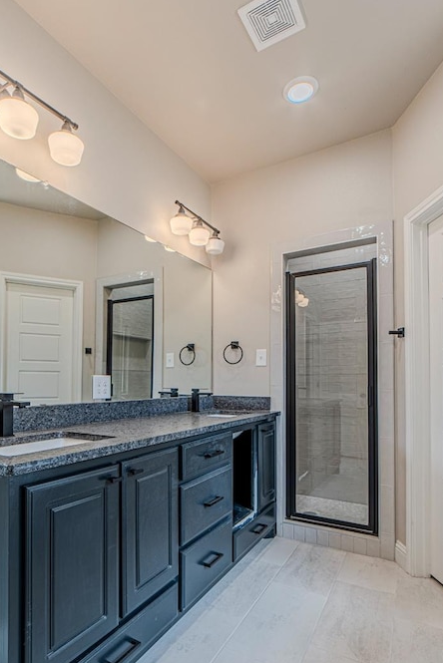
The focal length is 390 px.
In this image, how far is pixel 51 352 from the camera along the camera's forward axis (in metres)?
1.84

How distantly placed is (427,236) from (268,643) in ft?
7.52

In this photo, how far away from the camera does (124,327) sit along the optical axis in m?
2.33

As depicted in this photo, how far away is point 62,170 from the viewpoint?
194 centimetres

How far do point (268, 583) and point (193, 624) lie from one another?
0.56 meters

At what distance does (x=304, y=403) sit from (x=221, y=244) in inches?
54.1

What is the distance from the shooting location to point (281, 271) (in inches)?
118

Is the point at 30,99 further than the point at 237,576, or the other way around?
the point at 237,576

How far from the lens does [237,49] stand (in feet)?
6.85

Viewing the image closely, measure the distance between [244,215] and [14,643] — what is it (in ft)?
9.81

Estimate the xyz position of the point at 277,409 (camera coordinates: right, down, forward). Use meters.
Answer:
(0.41, 0.59, 2.88)

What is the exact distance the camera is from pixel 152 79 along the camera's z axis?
7.41 feet

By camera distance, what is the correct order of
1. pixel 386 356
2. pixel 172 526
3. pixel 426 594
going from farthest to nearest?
1. pixel 386 356
2. pixel 426 594
3. pixel 172 526

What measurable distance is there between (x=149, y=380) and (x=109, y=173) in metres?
1.27

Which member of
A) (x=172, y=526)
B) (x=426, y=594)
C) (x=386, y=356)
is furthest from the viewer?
(x=386, y=356)

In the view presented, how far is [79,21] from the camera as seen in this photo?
1875 millimetres

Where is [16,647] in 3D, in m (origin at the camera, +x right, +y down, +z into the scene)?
(-0.54, 0.83, 0.91)

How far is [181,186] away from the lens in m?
2.99

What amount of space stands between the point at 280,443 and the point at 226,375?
2.22 ft

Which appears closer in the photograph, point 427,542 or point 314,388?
point 427,542

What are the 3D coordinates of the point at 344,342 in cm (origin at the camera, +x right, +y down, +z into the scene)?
(86, 10, 285)

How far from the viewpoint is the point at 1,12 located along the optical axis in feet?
5.55
